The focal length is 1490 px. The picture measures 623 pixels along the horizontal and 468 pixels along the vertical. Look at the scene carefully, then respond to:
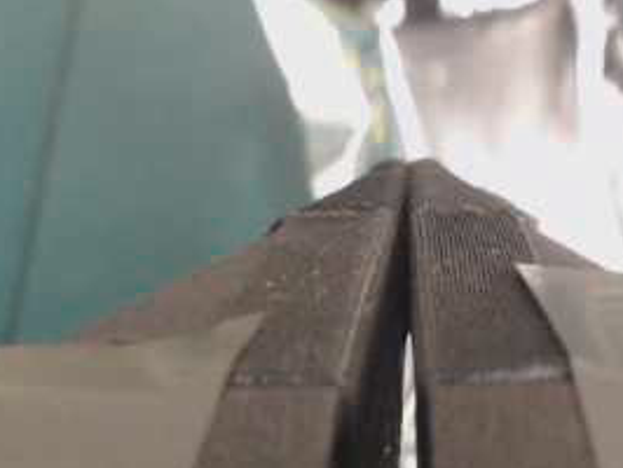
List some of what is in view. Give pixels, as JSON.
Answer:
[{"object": "bag", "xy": [521, 24]}]

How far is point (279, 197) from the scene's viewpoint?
517 mm

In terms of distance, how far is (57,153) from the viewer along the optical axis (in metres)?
0.542

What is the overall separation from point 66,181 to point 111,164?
0.016 metres

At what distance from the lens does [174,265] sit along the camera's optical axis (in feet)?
1.667

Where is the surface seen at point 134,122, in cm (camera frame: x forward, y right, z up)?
(54.6, -6.4, 4.0)

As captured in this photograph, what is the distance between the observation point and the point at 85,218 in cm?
52.5

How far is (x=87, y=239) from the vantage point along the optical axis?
0.519m

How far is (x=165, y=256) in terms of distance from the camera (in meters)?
0.510

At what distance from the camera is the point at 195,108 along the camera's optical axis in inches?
21.48

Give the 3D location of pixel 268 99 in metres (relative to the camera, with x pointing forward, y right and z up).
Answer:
(0.544, -0.016, 0.049)

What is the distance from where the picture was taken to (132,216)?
52.2 cm
